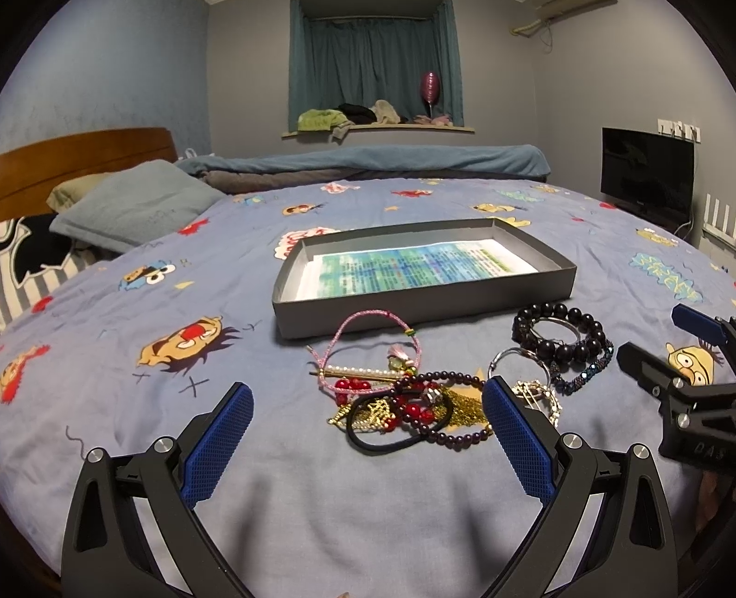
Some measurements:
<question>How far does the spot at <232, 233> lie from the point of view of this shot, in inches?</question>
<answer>approx. 21.9 in</answer>
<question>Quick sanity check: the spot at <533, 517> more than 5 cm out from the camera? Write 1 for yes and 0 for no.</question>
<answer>1</answer>
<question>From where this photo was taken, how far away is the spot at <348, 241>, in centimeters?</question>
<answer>approx. 39.0 cm</answer>
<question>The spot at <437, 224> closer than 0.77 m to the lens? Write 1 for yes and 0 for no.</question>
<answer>1</answer>
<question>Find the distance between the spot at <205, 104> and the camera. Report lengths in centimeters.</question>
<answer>approx. 167.9 cm</answer>
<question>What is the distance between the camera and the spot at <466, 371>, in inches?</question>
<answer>approx. 7.2 in</answer>
